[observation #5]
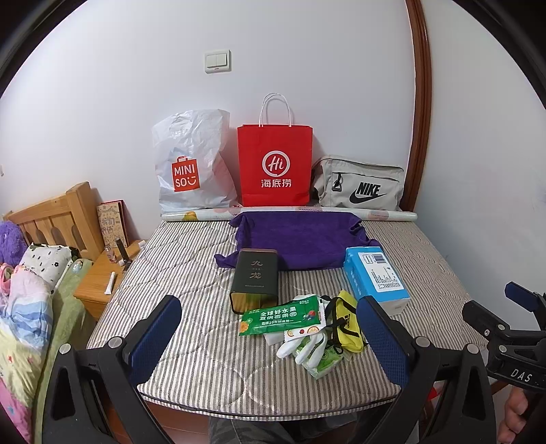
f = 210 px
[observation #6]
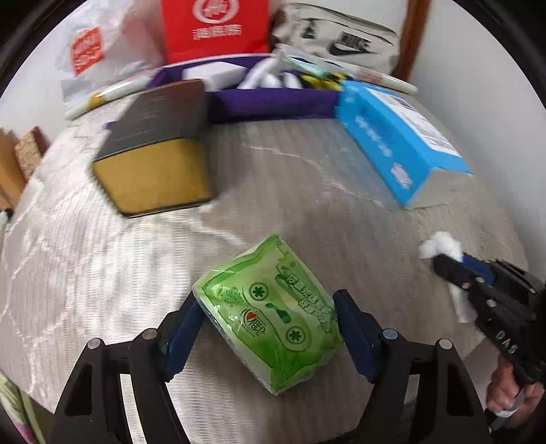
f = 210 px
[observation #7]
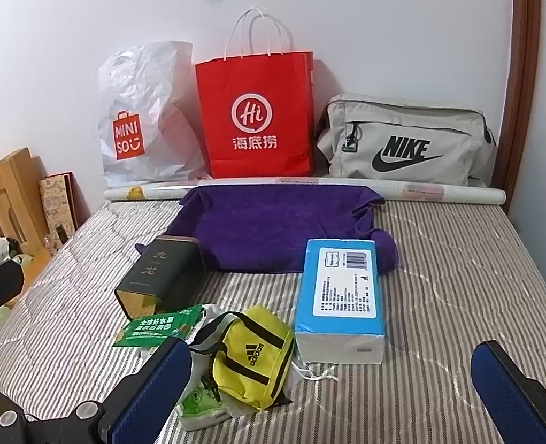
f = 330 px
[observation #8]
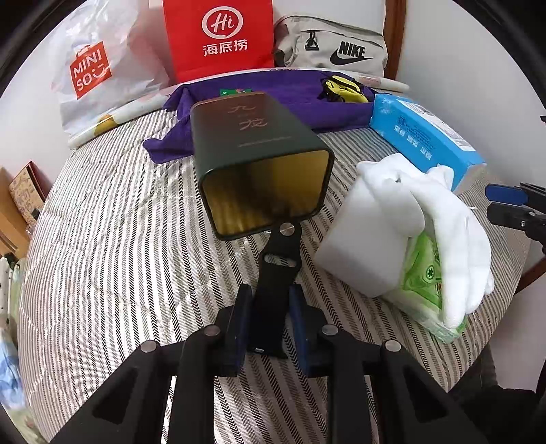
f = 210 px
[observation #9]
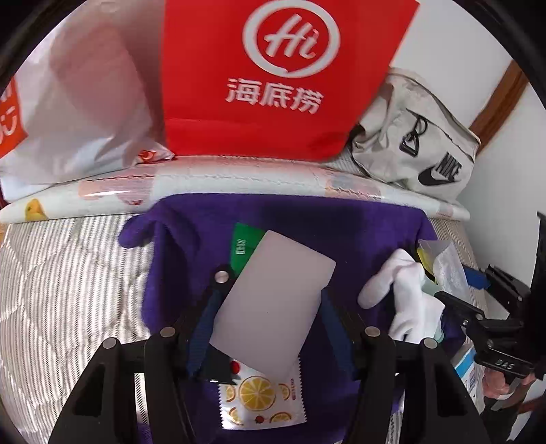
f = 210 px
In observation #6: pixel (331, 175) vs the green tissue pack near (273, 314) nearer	green tissue pack near (273, 314)
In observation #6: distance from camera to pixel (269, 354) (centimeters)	8.3
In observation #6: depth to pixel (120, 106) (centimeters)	25.8
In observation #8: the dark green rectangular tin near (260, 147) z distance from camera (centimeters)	10.5
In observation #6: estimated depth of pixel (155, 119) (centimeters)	10.8
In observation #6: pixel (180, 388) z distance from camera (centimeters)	9.1
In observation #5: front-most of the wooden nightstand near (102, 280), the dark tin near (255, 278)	dark tin
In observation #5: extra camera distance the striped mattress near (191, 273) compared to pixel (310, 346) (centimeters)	18.5
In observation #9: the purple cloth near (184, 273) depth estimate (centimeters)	15.5
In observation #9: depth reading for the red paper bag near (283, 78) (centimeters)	15.7
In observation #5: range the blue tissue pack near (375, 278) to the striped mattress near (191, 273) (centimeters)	38.9
